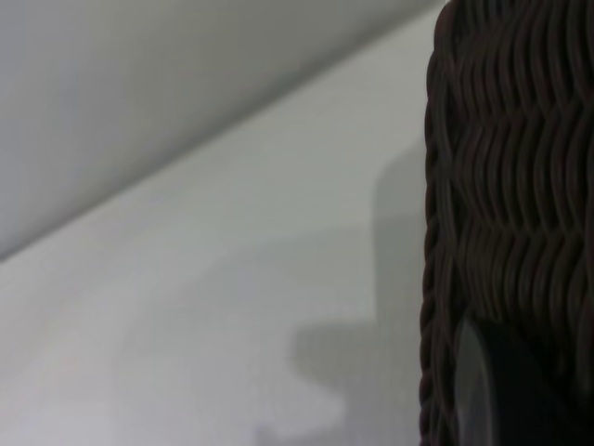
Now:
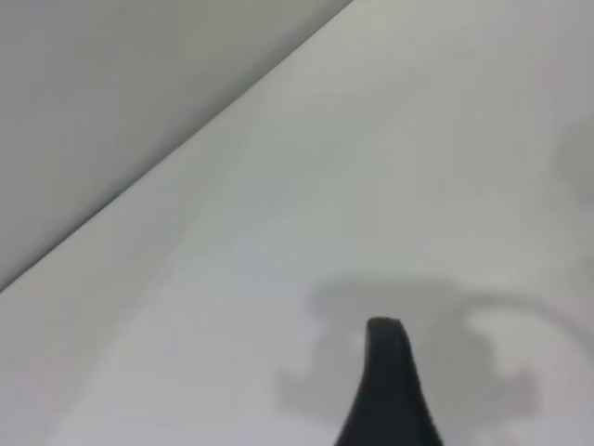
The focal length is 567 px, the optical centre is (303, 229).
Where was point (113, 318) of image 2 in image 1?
out of view
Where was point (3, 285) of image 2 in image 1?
out of view
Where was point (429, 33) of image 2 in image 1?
[396, 129]
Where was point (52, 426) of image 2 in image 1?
out of view
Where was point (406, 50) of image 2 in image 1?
[365, 143]
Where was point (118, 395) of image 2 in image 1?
out of view
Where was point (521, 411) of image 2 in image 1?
out of view
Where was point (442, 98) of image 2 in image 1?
[398, 209]
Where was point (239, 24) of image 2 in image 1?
[170, 80]
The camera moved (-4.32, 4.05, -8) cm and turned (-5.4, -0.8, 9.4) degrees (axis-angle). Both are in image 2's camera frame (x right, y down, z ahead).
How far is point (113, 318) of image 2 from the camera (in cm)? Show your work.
Same point in image 1: out of view, so can't triangulate
Depth by eye ≈ 42.2 cm
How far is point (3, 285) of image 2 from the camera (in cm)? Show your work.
Same point in image 1: out of view, so can't triangulate
Depth by eye ≈ 45.8 cm
